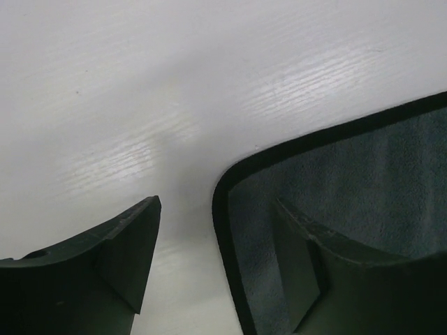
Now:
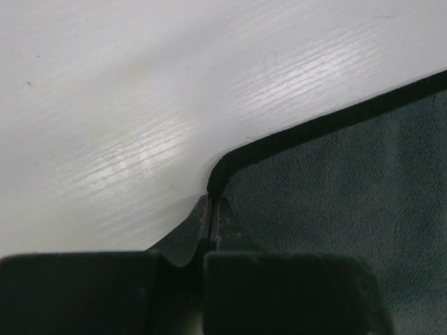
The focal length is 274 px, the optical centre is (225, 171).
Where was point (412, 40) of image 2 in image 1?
[398, 70]
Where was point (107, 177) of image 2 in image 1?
[136, 173]
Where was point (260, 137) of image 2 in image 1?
[267, 145]
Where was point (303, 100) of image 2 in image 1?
[304, 116]
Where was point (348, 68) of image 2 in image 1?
[344, 91]
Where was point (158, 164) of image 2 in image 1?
[180, 164]
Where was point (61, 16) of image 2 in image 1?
[109, 39]
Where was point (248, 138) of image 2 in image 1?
[256, 146]
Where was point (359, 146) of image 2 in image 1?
[350, 157]
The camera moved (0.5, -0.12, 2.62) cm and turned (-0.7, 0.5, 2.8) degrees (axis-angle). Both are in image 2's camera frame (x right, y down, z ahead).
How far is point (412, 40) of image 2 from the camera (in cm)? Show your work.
Same point in image 1: (398, 70)
Lens distortion: small
With the camera's turn undone = (398, 70) rotated by (0.7, -0.5, -2.8) degrees = (390, 58)
Shift in x = 390 − 412 = -22 px
Pixels from centre = 390 − 225 = 165 px
Depth = (focal length × move right − pixels from centre × move ahead) ÷ shift = (274 × 0.5 − 165 × 2.62) ÷ (-22) = (137 − 432.3) ÷ (-22) = -295.3 ÷ (-22) = 13.4 cm
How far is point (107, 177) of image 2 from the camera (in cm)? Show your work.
Same point in image 1: (136, 173)
Lens distortion: small
With the camera's turn undone = (136, 173) rotated by (0.7, -0.5, -2.8) degrees = (133, 174)
Shift in x = 133 − 107 = 26 px
Pixels from centre = 133 − 225 = -92 px
Depth = (focal length × move right − pixels from centre × move ahead) ÷ shift = (274 × 0.5 − (-92) × 2.62) ÷ 26 = (137 − (-241.04)) ÷ 26 = 378.04 ÷ 26 = 14.5 cm
